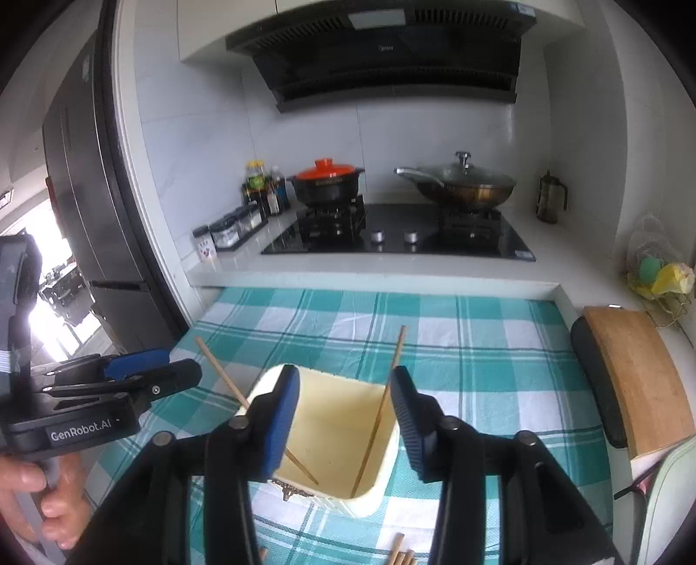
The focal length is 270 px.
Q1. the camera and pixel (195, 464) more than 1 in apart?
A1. Yes.

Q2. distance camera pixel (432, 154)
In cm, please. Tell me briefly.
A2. The z-distance from the camera to pixel (432, 154) is 87.4 cm.

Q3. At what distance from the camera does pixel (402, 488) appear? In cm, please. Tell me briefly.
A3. From the lens, pixel (402, 488) is about 27.1 cm away.

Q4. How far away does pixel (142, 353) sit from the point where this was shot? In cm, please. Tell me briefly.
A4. The distance between the lens and pixel (142, 353) is 16.0 cm.

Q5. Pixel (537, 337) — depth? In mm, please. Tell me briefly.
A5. In camera coordinates, pixel (537, 337) has a depth of 424 mm.

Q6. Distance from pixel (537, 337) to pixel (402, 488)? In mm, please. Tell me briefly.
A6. Measured point to point, pixel (402, 488) and pixel (537, 337) are 382 mm apart.

